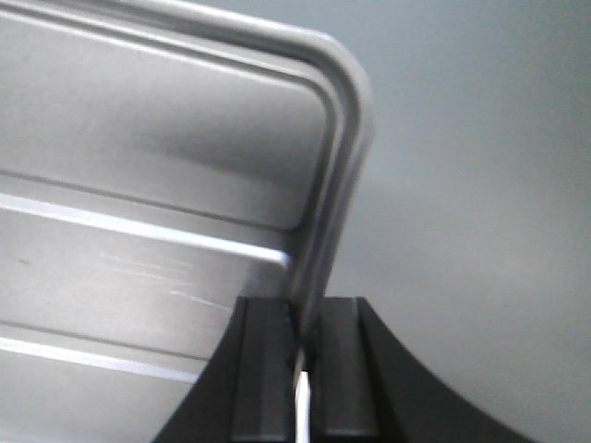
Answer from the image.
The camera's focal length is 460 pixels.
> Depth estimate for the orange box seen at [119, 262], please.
I'd need a view that shows the orange box, and this one doesn't.
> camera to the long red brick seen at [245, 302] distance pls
This photo doesn't show any long red brick.
> Can you estimate how far point [448, 391] is from point [265, 195]?
approximately 6.2 centimeters
> Can you tell if point [106, 314] is closer to the camera than point [418, 373]?
nope
